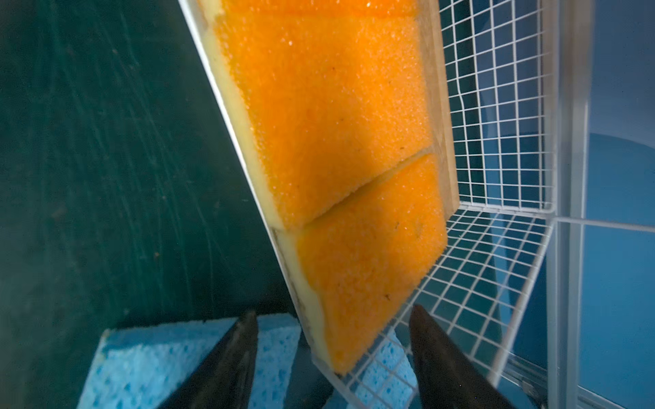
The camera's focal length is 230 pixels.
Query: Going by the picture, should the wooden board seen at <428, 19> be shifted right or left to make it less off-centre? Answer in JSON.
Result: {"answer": "left"}
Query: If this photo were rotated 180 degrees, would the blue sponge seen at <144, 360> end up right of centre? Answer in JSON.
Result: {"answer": "yes"}
